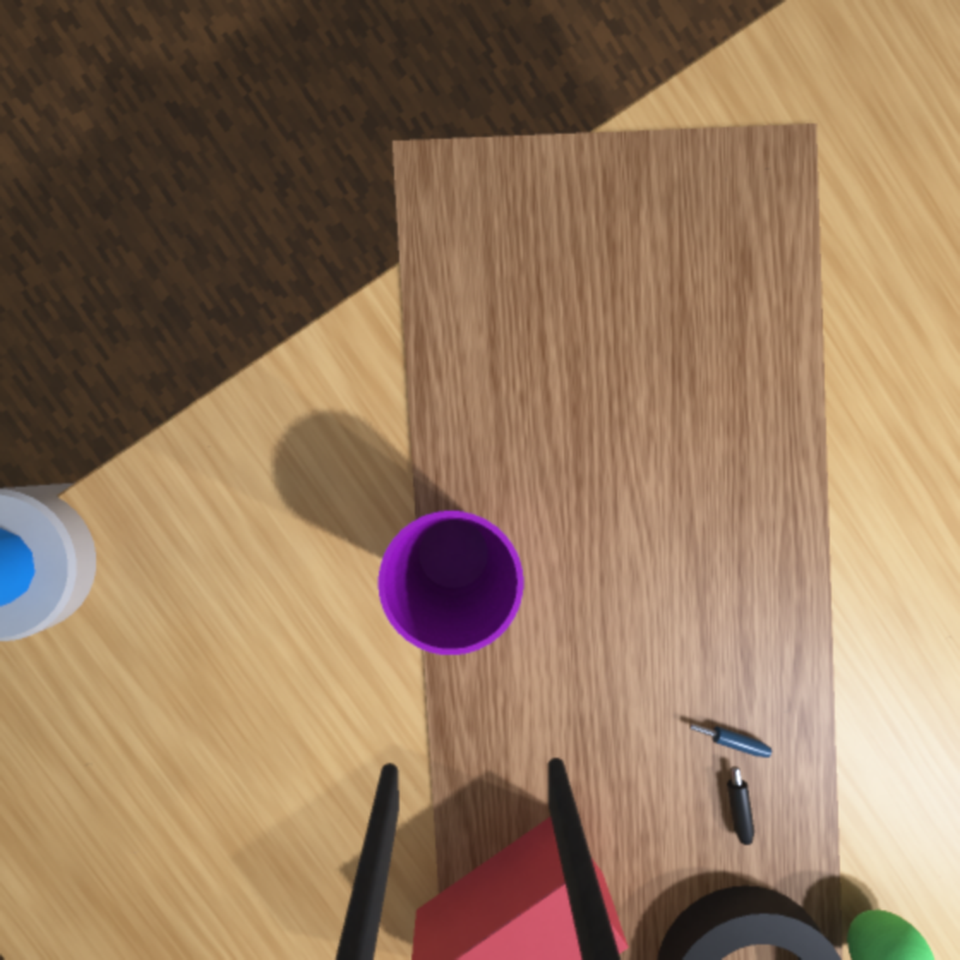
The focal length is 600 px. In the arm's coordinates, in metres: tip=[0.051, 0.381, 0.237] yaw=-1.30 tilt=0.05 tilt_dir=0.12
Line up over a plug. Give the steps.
Plug: at (736, 741)
Going straight down, the gripper lands at: (464, 554)
Error right in the picture ~ 0.168 m
Error up in the picture ~ -0.121 m
Picture right, in the arm's axes = (cos(yaw), sin(yaw)) = (cos(-1.30), sin(-1.30)) = (0.267, -0.964)
Picture up, in the arm's axes = (-sin(yaw), cos(yaw)) = (0.964, 0.267)
Move = error right * picture right + error up * picture up = 0.168 * (0.267, -0.964) + (-0.121) * (0.964, 0.267) = (-0.072, -0.194) m
New position = tip + move = (0.051, 0.381) + (-0.072, -0.194) = (-0.021, 0.187) m
Length of the move = sqrt((-0.072)**2 + (-0.194)**2) = 0.207 m
Lined up before moving (within 0.02 m)? 0.207 >= 0.02, so no
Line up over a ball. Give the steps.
Ball: at (885, 938)
Going straight down, the gripper lands at: (464, 554)
Error right in the picture ~ 0.249 m
Error up in the picture ~ -0.235 m
Picture right, in the arm's axes = (cos(yaw), sin(yaw)) = (cos(-1.30), sin(-1.30)) = (0.267, -0.964)
Picture up, in the arm's axes = (-sin(yaw), cos(yaw)) = (0.964, 0.267)
Move = error right * picture right + error up * picture up = 0.249 * (0.267, -0.964) + (-0.235) * (0.964, 0.267) = (-0.160, -0.303) m
New position = tip + move = (0.051, 0.381) + (-0.160, -0.303) = (-0.109, 0.078) m
Length of the move = sqrt((-0.160)**2 + (-0.303)**2) = 0.343 m
Lined up before moving (within 0.02 m)? 0.343 >= 0.02, so no
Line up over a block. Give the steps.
Block: at (508, 909)
Going straight down, the gripper lands at: (464, 554)
Error right in the picture ~ 0.020 m
Error up in the picture ~ -0.191 m
Picture right, in the arm's axes = (cos(yaw), sin(yaw)) = (cos(-1.30), sin(-1.30)) = (0.267, -0.964)
Picture up, in the arm's axes = (-sin(yaw), cos(yaw)) = (0.964, 0.267)
Move = error right * picture right + error up * picture up = 0.020 * (0.267, -0.964) + (-0.191) * (0.964, 0.267) = (-0.179, -0.070) m
New position = tip + move = (0.051, 0.381) + (-0.179, -0.070) = (-0.128, 0.311) m
Length of the move = sqrt((-0.179)**2 + (-0.070)**2) = 0.192 m
Lined up before moving (within 0.02 m)? 0.192 >= 0.02, so no
